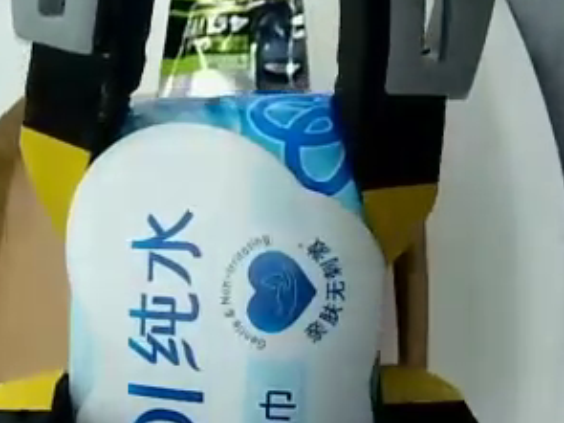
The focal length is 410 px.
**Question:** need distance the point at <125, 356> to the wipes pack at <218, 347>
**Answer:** About 2.2 centimetres.

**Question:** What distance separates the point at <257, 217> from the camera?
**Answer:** About 8.6 centimetres.

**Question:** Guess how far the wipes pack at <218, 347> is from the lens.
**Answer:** About 8.1 centimetres.

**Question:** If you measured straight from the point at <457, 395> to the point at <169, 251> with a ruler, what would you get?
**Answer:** About 7.9 centimetres.

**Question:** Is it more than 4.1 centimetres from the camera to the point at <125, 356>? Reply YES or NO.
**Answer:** YES.

